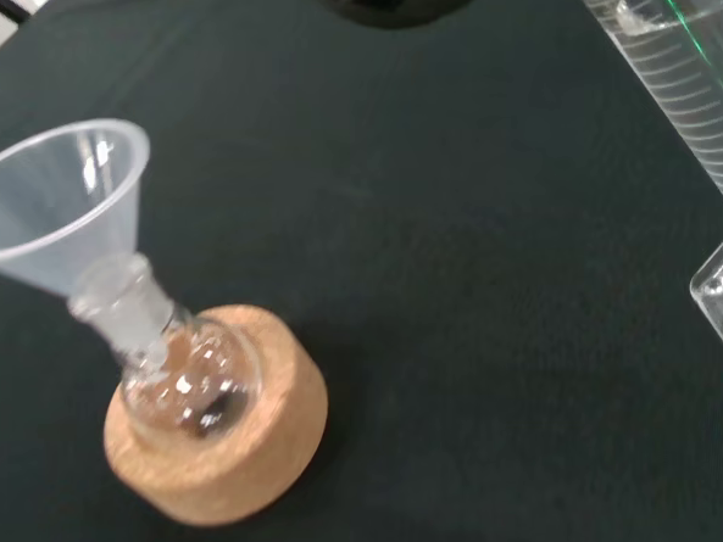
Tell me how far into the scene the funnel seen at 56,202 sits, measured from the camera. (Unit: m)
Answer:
0.229 metres
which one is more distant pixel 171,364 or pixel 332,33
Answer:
pixel 332,33
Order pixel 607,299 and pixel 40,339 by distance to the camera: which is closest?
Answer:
pixel 607,299
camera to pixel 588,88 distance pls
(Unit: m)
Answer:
0.359 metres
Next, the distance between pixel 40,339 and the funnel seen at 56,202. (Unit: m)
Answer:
0.176 metres
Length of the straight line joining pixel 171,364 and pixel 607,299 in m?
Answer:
0.159 metres
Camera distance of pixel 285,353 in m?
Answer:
0.270 metres
